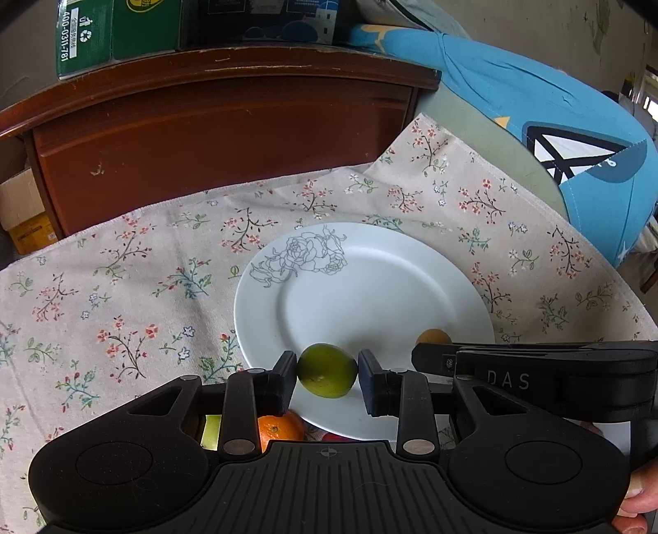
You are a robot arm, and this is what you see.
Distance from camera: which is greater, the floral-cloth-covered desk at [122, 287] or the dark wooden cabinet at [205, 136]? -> dark wooden cabinet
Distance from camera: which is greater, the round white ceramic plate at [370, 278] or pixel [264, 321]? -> round white ceramic plate at [370, 278]
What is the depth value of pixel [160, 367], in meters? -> 0.178
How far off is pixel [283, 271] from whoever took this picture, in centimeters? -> 24.0
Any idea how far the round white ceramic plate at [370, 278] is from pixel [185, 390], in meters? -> 0.195
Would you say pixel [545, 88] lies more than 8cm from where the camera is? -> yes
